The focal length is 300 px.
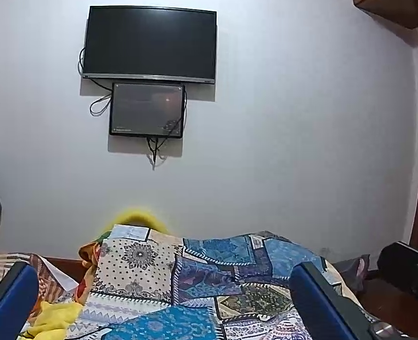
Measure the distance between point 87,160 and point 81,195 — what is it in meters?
0.213

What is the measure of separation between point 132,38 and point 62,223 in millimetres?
1152

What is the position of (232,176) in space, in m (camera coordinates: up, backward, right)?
(-0.038, -1.777, 0.139)

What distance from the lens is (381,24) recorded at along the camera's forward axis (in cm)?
189.8

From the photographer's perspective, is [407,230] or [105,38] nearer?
[105,38]

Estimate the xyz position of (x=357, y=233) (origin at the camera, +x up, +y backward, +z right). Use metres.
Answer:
(-0.450, -2.005, 1.108)

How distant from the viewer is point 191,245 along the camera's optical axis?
3.529ft

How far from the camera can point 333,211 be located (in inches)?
76.29

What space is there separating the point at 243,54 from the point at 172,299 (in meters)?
1.444

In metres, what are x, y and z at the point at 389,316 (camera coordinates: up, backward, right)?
(-0.962, -1.616, 1.274)

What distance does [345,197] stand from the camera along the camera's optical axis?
1.946 meters

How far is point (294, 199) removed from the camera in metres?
1.871

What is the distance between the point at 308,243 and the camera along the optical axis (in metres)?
1.929

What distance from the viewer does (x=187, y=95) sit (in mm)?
1679

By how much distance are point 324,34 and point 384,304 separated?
190.7 cm

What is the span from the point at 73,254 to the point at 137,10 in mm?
1496

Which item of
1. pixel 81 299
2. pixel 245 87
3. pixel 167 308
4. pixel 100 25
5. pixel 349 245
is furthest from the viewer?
pixel 349 245

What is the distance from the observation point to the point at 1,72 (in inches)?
56.99

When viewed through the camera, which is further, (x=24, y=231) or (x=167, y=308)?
(x=24, y=231)

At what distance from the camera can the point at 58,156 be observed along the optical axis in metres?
1.577

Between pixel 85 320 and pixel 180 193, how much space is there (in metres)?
1.152

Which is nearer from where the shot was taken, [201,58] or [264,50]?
[201,58]

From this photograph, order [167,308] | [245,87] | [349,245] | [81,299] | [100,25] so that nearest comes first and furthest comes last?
1. [167,308]
2. [81,299]
3. [100,25]
4. [245,87]
5. [349,245]
